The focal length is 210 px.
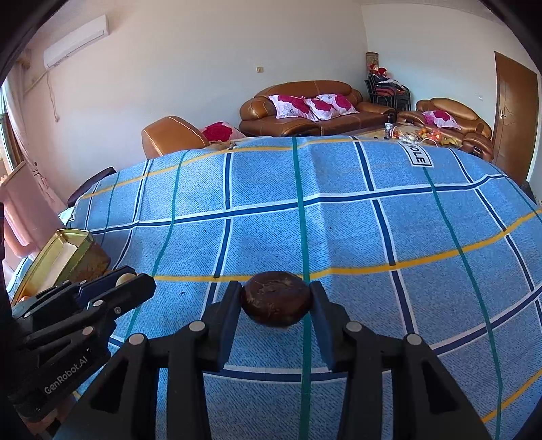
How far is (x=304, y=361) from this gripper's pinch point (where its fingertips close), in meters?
0.052

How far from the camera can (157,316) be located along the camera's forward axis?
151 millimetres

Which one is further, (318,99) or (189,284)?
(318,99)

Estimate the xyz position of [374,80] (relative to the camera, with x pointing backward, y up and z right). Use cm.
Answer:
(-246.2, 255.9, 168.9)

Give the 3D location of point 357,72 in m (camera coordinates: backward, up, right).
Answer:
(-2.630, 2.835, 1.486)

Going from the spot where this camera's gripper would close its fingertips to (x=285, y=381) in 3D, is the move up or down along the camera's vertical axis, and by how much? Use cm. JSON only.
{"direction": "down", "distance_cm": 5.6}

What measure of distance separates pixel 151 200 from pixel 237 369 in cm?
23.7

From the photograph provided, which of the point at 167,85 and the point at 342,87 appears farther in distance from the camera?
the point at 342,87

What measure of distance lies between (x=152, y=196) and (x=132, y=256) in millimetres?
87

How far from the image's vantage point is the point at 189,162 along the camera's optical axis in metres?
0.243

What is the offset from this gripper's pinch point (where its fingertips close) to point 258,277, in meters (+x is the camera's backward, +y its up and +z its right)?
(0.015, 0.011, -0.010)

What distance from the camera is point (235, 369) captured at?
11.5 centimetres

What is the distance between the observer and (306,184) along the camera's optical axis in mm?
205

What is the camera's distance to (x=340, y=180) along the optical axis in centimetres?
20.1

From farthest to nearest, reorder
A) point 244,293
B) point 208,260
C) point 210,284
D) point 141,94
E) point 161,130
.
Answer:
point 141,94
point 161,130
point 208,260
point 210,284
point 244,293

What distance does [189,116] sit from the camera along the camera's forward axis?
194.2 cm

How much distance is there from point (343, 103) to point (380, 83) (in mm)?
1190

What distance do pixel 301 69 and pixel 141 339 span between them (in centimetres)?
321.5

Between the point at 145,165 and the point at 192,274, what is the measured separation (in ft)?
0.701

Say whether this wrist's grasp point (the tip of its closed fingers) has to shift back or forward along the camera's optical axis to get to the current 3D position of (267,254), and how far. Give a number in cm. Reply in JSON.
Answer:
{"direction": "forward", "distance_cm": 5.5}

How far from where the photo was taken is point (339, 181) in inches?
7.93

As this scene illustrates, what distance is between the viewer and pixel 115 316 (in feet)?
0.293

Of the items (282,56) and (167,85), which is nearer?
(167,85)

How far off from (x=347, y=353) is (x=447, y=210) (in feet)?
0.637

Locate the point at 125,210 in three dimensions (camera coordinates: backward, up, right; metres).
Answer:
(-0.257, 0.034, -0.225)

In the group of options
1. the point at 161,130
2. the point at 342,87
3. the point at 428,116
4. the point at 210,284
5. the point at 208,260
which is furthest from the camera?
the point at 342,87

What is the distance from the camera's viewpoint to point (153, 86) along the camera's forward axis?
151.7 centimetres
